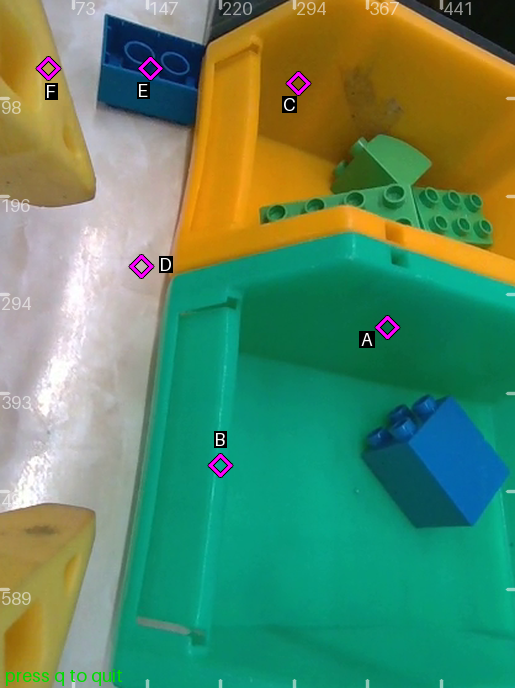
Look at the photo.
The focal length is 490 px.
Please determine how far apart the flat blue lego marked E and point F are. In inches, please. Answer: 6.7 in
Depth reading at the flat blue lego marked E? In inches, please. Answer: 8.6 in
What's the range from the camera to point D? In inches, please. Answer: 7.9 in
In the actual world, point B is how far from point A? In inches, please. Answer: 3.0 in
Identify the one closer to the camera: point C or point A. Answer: point A
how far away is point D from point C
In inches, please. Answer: 4.3 in
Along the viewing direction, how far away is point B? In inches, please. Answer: 5.3 in
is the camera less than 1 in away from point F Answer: no
